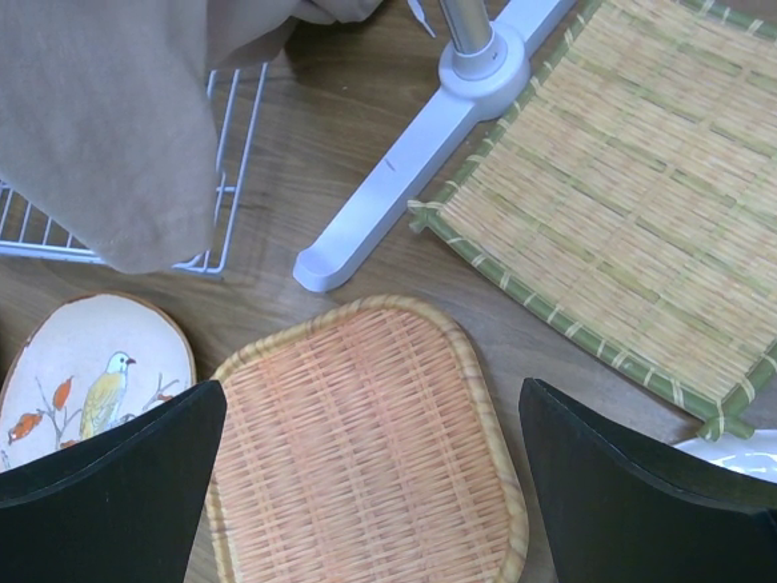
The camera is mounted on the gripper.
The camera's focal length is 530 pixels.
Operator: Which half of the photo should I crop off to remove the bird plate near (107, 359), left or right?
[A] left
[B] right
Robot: A
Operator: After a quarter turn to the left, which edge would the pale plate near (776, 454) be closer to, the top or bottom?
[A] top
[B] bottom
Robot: A
